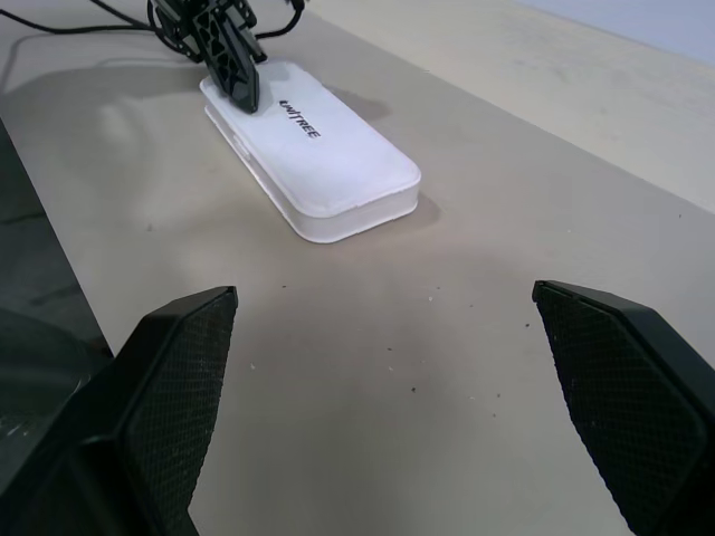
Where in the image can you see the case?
(336, 169)

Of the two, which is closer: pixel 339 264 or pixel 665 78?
pixel 339 264

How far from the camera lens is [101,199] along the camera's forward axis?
27.6 centimetres

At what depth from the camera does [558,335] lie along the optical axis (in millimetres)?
93

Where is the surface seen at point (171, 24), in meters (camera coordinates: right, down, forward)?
(-0.138, -0.186, 0.334)

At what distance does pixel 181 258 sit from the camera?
0.244 m

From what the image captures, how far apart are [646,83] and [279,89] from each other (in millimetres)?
422

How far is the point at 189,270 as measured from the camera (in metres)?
0.239

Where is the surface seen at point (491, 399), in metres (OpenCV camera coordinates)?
(0.055, 0.053, 0.176)

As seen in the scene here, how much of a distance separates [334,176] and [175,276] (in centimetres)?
10.8

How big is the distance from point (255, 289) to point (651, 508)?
0.194m

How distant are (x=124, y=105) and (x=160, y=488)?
0.379 meters

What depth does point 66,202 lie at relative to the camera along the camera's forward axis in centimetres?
27.1

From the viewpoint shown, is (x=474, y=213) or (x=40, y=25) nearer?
(x=474, y=213)

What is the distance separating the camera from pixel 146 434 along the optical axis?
59mm

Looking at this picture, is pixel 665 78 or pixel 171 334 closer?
pixel 171 334

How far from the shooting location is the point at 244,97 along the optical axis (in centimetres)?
31.4

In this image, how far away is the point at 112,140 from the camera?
12.78 inches
